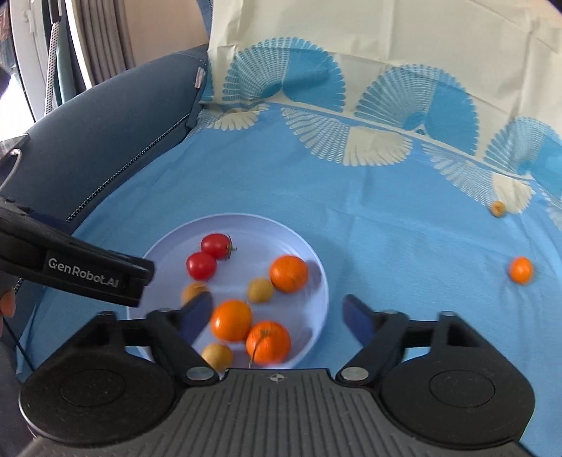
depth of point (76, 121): 28 cm.
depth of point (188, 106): 50 cm.
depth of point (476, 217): 33 cm.
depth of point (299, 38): 41 cm.
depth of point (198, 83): 49 cm.
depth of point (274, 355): 19 cm.
